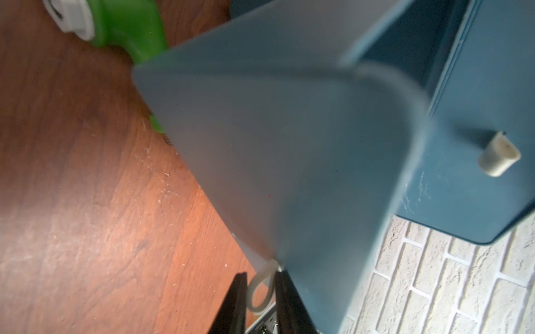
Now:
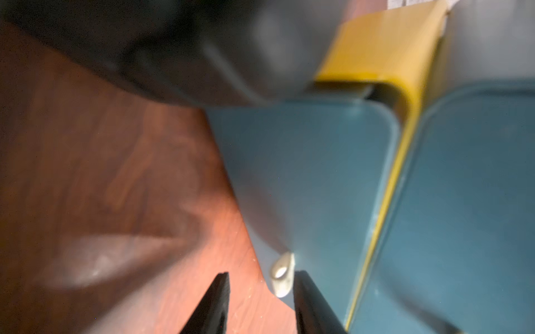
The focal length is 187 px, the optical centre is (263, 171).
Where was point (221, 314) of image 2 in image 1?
on the gripper
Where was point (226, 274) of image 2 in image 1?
on the gripper
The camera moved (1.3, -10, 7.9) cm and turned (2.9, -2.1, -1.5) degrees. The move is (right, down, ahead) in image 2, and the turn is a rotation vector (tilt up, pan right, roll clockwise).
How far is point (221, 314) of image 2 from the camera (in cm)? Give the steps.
Same point in image 1: it moves with the camera, so can't triangulate
Depth ≈ 7.5 cm
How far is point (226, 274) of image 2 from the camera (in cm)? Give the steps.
Same point in image 1: it moves with the camera, so can't triangulate
Depth ≈ 8.9 cm
